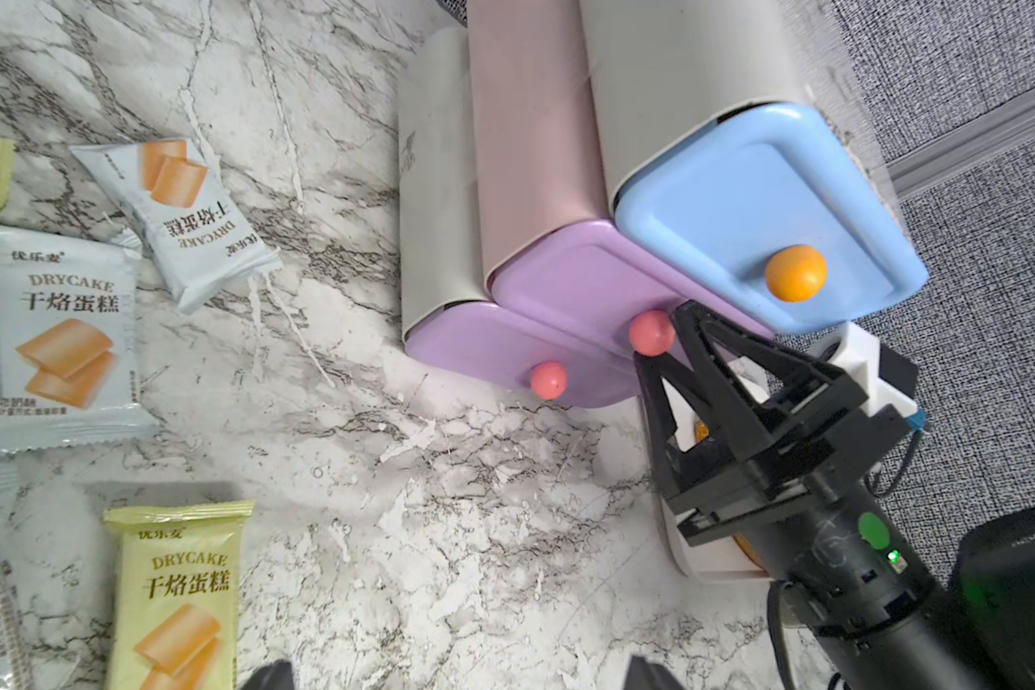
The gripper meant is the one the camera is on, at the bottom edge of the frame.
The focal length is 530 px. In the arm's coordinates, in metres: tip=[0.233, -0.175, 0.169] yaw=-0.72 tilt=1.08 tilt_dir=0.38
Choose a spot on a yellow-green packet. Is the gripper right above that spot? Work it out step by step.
Yellow-green packet: at (170, 677)
Spot straight below the gripper: (197, 668)
Error right in the picture ≈ -0.009 m
Error up in the picture ≈ -0.003 m
Picture right, in the arm's axes = (cos(yaw), sin(yaw)) = (cos(-0.72), sin(-0.72)) = (0.752, -0.659)
Picture up, in the arm's axes = (-sin(yaw), cos(yaw)) = (0.659, 0.752)
Move = error right × picture right + error up × picture up = -0.009 × (0.752, -0.659) + (-0.003) × (0.659, 0.752) = (-0.009, 0.004) m
Target = tip + move = (0.233, -0.175) + (-0.009, 0.004) = (0.224, -0.171) m
Length of the move = √((-0.009)² + 0.004²) = 0.010 m
Lined up (within 0.02 m)? 0.010 < 0.02, so yes
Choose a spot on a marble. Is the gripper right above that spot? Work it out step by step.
Marble: at (459, 582)
Spot straight below the gripper: (197, 668)
Error right in the picture ≈ 0.138 m
Error up in the picture ≈ 0.038 m
Picture right, in the arm's axes = (cos(yaw), sin(yaw)) = (cos(-0.72), sin(-0.72)) = (0.752, -0.659)
Picture up, in the arm's axes = (-sin(yaw), cos(yaw)) = (0.659, 0.752)
Move = error right × picture right + error up × picture up = 0.138 × (0.752, -0.659) + 0.038 × (0.659, 0.752) = (0.129, -0.062) m
Target = tip + move = (0.233, -0.175) + (0.129, -0.062) = (0.362, -0.237) m
Length of the move = √(0.129² + (-0.062)²) = 0.143 m
Lined up (within 0.02 m)? 0.143 ≥ 0.02, so no
